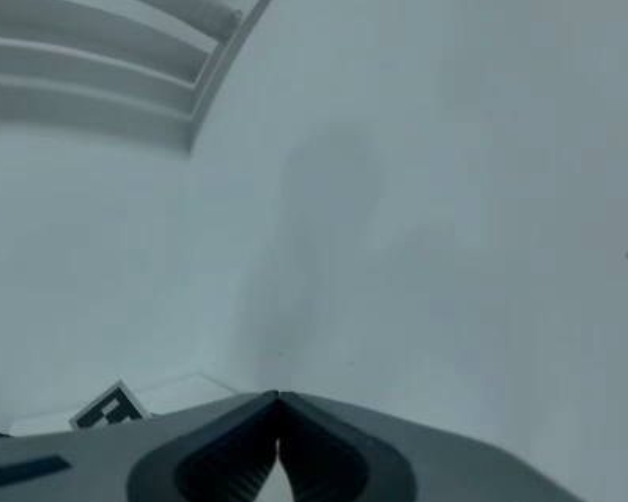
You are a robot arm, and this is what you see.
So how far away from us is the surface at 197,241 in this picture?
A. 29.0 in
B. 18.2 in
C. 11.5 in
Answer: A. 29.0 in
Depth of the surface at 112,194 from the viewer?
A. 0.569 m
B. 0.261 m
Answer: A. 0.569 m
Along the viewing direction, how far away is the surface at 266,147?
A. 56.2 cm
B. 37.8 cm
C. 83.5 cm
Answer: A. 56.2 cm
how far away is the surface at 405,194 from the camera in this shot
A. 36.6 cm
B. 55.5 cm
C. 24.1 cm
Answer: A. 36.6 cm
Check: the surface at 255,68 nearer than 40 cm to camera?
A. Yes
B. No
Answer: B. No
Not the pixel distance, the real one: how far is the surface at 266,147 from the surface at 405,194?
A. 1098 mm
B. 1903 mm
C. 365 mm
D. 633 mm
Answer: C. 365 mm
